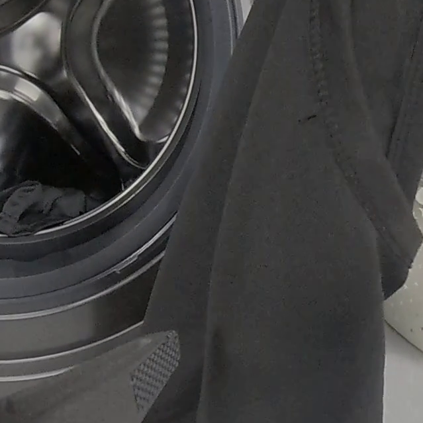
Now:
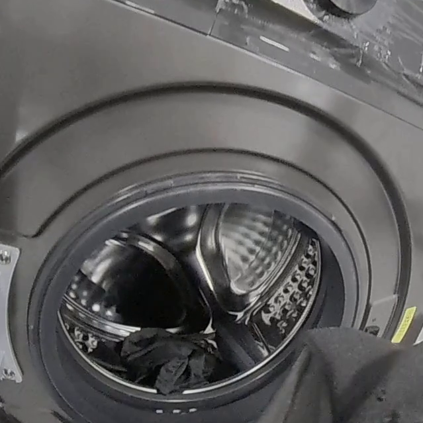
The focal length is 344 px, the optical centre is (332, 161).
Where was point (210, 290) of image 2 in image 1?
[107, 137]
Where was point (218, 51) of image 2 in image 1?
out of view
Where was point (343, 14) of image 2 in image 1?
out of view
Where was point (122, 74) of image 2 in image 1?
out of view
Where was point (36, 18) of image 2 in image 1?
out of view
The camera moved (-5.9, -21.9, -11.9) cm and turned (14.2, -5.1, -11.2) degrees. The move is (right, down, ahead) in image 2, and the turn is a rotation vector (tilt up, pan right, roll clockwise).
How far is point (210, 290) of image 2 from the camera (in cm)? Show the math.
Same point in image 1: (107, 137)
Lens distortion: too large to triangulate
Depth by eye ~ 59.2 cm
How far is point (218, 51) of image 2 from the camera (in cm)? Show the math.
Same point in image 1: out of view, so can't triangulate
Depth by eye ~ 22.7 cm
